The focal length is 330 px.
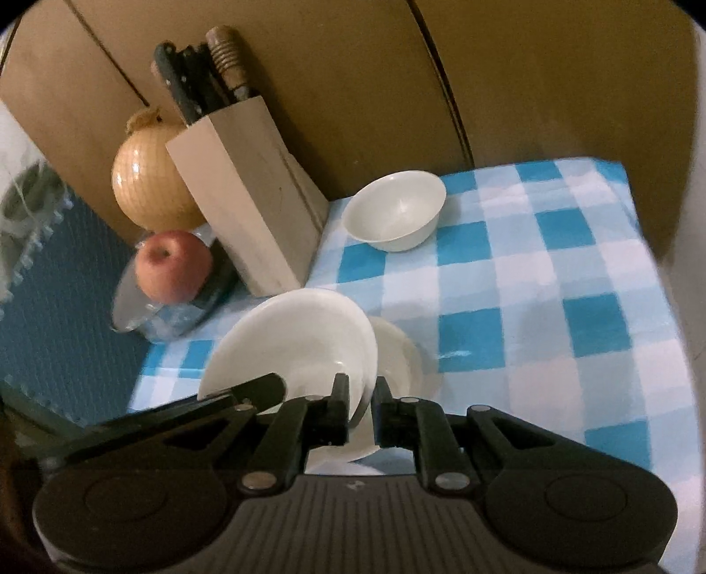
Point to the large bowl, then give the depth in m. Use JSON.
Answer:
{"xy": [300, 335], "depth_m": 0.189}

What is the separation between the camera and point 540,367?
0.707ft

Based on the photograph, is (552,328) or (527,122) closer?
(552,328)

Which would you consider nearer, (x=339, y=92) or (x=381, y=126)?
(x=339, y=92)

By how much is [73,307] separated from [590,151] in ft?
3.349

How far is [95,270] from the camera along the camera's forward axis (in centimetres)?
63.2

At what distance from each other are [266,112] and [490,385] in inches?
14.36

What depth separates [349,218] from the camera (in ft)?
1.146

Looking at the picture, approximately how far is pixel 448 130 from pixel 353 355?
0.316 m

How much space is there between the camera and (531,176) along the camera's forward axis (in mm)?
330

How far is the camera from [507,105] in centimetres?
29.5

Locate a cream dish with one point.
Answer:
(397,353)

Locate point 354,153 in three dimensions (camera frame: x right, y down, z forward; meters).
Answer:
(0.000, -0.198, 0.395)

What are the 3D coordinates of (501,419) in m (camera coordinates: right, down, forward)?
(0.040, 0.031, 0.080)

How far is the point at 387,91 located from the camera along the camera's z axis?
1.037ft

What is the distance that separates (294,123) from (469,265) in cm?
27.3

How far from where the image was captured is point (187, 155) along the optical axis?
0.274 metres

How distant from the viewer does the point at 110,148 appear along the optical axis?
16.03 inches

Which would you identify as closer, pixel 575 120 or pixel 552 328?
pixel 552 328
